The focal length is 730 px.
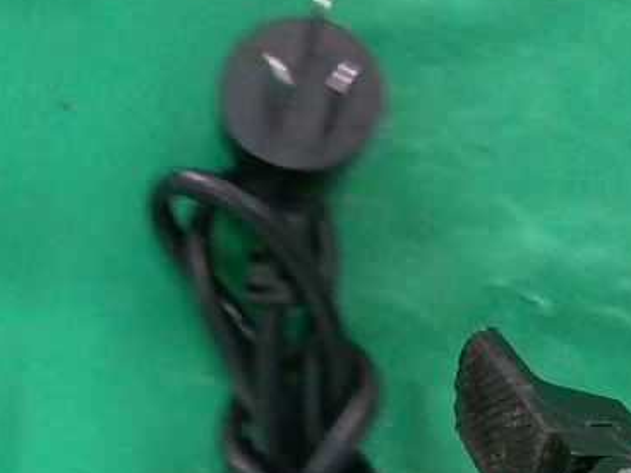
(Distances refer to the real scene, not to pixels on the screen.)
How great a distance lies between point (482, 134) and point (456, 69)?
1.6 cm

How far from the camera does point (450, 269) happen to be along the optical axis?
19.2 centimetres

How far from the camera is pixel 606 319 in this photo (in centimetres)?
19.3

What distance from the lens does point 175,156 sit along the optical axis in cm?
17.7

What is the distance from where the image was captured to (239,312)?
0.561 feet

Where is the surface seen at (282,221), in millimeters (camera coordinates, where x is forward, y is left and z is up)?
(162, 8, 3)

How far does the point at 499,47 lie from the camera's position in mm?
187

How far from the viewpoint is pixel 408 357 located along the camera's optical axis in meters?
0.19

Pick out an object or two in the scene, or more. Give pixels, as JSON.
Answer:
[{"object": "data cable", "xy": [295, 424]}]

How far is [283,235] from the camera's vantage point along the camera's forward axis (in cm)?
16.1

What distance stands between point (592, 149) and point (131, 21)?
111 mm

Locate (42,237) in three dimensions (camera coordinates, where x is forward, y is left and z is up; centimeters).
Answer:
(17.6, 6.9, 0.0)

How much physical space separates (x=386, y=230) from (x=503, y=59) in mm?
46

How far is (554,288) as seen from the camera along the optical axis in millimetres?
192

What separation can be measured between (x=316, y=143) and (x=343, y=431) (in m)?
0.06
